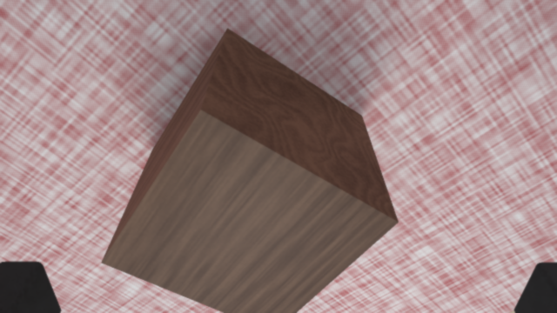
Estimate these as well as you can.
The left/right gap between the gripper fingers and the spot at (x=450, y=158) measures 0.06 m right.
In this image, the depth of the block near (x=253, y=189) is roughly 0.10 m.
The Euclidean distance from the gripper fingertips to the spot at (x=545, y=191) is 0.12 m.
In camera coordinates, the spot at (x=450, y=158) has a depth of 0.16 m.
Seen from the wrist camera, the spot at (x=215, y=284) is offset from the fingertips by 0.02 m left.
